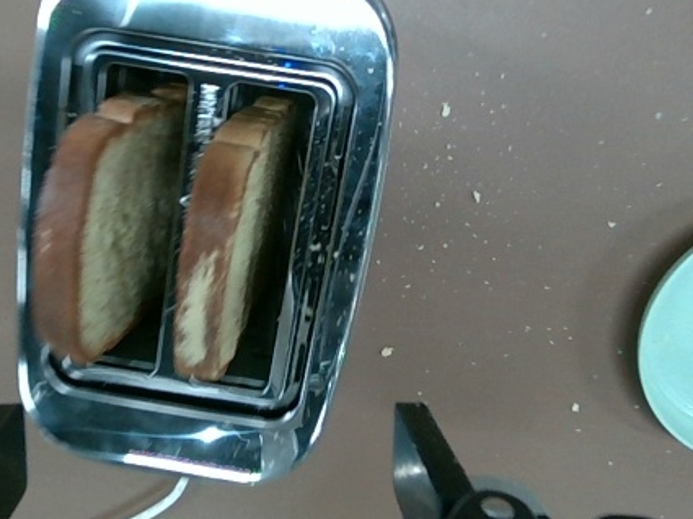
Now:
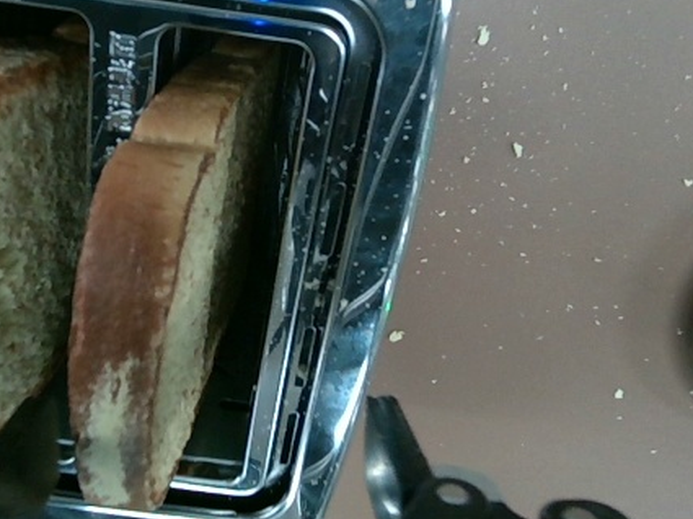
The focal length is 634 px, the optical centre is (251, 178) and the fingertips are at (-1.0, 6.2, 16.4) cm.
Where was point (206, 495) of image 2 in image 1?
[242, 403]
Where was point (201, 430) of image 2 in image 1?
[239, 362]
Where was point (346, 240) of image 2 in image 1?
[336, 216]
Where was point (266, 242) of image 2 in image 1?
[283, 241]
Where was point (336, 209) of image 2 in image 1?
[331, 197]
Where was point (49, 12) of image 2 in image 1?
[165, 75]
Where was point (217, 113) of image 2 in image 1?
[261, 132]
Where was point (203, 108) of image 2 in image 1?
[252, 129]
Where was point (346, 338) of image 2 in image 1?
[338, 279]
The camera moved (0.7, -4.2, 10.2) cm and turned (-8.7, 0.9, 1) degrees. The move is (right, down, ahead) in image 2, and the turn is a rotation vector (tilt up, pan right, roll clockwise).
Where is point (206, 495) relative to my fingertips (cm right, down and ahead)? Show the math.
Same point in image 1: (242, 403)
Lens distortion: small
With the camera's turn undone = (242, 403) rotated by (8.7, -0.9, -1) degrees = (236, 300)
Parallax in y = 300 − 495 = -195 px
Pixels from centre = 300 − 178 = 122 px
Depth = (focal length × move down − pixels from centre × move ahead) / parallax = (634 × (-4.2) − 122 × 10.2) / (-195) = (-2662.8 − 1244.4) / (-195) = -3907.2 / (-195) = 20.0 cm
Right of the camera = (x − centre x) × depth / focal length = (206 − 251) × 20.0 / 634 = -1.4 cm
Down from the camera = (y − centre y) × depth / focal length = (495 − 178) × 20.0 / 634 = 10.0 cm
Offset = (right, down, depth) − fingertips = (-1.4, 10.0, 20.0) − (-1.0, 6.2, 16.4) = (-0.4, 3.8, 3.6) cm
Between the fingers? no
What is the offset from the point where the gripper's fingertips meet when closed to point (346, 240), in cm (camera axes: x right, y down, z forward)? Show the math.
Same point in image 1: (336, 216)
Lens distortion: small
With the camera's turn undone = (336, 216) rotated by (8.7, -0.9, -1) degrees = (326, 118)
Parallax in y = 118 − 240 = -122 px
Pixels from centre = 118 − 178 = -60 px
Depth = (focal length × move down − pixels from centre × move ahead) / parallax = (634 × (-4.2) − (-60) × 10.2) / (-122) = (-2662.8 − (-612)) / (-122) = -2050.8 / (-122) = 16.8 cm
Right of the camera = (x − centre x) × depth / focal length = (346 − 251) × 16.8 / 634 = 2.5 cm
Down from the camera = (y − centre y) × depth / focal length = (240 − 178) × 16.8 / 634 = 1.6 cm
Offset = (right, down, depth) − fingertips = (2.5, 1.6, 16.8) − (-1.0, 6.2, 16.4) = (3.5, -4.6, 0.4) cm
Between the fingers? no
